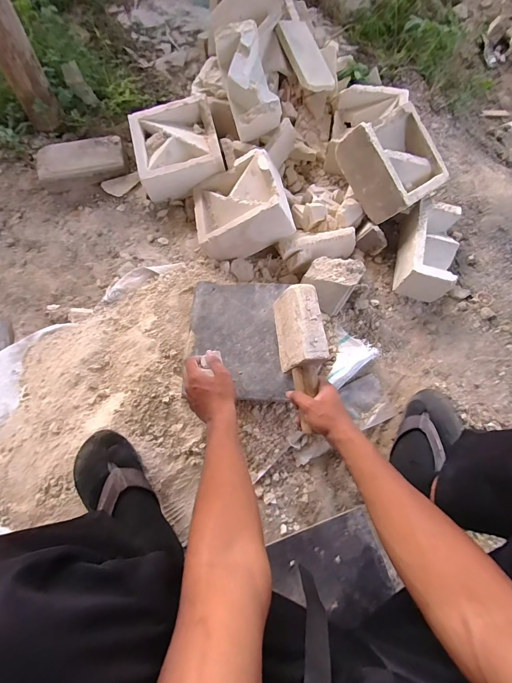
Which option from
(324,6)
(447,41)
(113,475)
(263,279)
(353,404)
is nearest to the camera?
(113,475)

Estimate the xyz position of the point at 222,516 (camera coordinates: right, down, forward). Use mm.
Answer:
(-33, 172, 334)

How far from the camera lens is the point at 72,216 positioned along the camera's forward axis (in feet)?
2.838

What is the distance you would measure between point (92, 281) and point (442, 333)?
81.7cm

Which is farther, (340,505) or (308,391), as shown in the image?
(340,505)

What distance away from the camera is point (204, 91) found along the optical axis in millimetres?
845

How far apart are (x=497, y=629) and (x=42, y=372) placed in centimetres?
78.6

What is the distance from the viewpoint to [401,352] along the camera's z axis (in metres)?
0.754

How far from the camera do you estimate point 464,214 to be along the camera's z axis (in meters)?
0.857

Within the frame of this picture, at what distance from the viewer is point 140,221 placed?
33.56 inches

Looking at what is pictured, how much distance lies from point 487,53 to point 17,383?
2.059m

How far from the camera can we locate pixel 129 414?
623mm

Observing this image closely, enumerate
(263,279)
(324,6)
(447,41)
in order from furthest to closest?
(324,6) → (447,41) → (263,279)

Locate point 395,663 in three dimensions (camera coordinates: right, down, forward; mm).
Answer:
(140, 321, 339)

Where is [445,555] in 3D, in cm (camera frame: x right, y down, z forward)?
(18.2, 20.6, 32.6)

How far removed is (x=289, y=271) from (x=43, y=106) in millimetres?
743

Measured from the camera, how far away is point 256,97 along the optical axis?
29.84 inches

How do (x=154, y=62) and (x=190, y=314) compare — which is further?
(x=154, y=62)

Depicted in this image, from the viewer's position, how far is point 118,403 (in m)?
0.627

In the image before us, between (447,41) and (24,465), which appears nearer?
(24,465)

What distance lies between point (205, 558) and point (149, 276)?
61.3 cm

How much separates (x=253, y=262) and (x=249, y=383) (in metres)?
0.316

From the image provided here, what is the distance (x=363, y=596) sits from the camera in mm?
484
